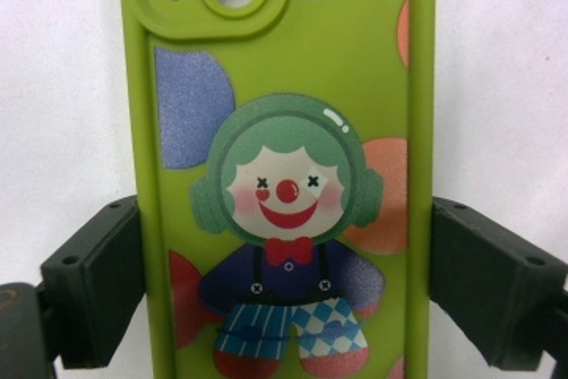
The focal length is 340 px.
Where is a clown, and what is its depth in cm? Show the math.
Pixel: (289, 187)
Edges: (284, 95), (288, 340)
Size in pixels = √((288 − 284)² + (340 − 95)²) = 245 px
True size ≈ 5.6 cm
Depth = focal length × true size ÷ size in pixels = 340 × 5.6 ÷ 245 = 7.8 cm
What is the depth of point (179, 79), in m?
0.074
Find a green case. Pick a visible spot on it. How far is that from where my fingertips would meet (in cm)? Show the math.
Where the fingertips would meet: at (284, 209), depth ≈ 11.2 cm
Green case: at (280, 86), depth ≈ 7.3 cm
Forward = object depth − fingertip depth = 7.3 − 11.2 = -3.9 cm
Right of the fingertips ≈ -0.5 cm
Down from the fingertips ≈ -2.9 cm
Distance = √(forward² + right² + down²) = √((-3.9)² + (-0.5)² + (-2.9)²) = 4.9 cm
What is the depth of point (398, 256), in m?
0.079
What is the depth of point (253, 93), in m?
0.074
